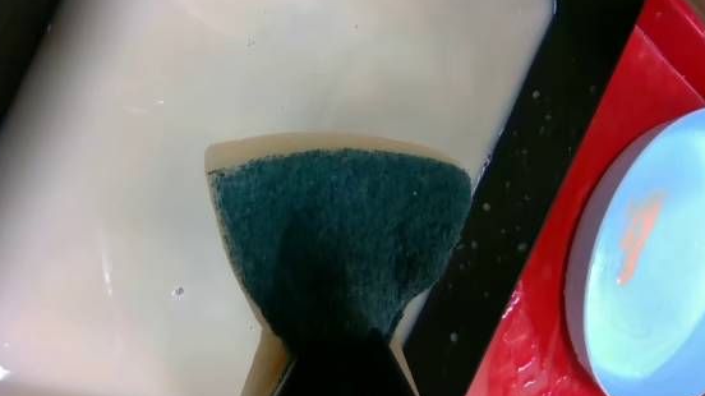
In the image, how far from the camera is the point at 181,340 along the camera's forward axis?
0.505ft

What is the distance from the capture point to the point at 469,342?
16.5 cm

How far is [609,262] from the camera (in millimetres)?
240

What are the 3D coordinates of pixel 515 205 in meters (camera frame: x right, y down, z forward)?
(0.068, 0.003, 0.173)

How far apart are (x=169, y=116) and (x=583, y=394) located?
0.276 meters

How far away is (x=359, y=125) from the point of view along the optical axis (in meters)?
0.168

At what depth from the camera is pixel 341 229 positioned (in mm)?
85

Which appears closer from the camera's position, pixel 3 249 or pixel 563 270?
pixel 3 249

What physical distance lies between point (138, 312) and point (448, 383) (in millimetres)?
122

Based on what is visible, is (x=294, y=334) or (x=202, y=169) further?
(x=202, y=169)

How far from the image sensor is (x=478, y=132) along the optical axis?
0.189m

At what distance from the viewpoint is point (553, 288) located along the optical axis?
0.228 metres

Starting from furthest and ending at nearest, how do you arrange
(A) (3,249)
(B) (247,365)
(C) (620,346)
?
(C) (620,346)
(B) (247,365)
(A) (3,249)

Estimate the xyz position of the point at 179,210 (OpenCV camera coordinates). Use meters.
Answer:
(-0.062, 0.004, 0.147)

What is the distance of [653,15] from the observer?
0.214 m

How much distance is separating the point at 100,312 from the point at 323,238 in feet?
0.342

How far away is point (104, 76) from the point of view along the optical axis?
0.430 feet

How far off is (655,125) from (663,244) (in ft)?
0.248

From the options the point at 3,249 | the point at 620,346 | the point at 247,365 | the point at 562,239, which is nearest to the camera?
the point at 3,249

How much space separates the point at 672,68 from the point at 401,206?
0.239m

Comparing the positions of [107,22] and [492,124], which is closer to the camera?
[107,22]

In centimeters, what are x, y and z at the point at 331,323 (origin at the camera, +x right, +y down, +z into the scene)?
(-0.4, 2.5, 8.3)

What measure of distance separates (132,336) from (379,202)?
0.377ft
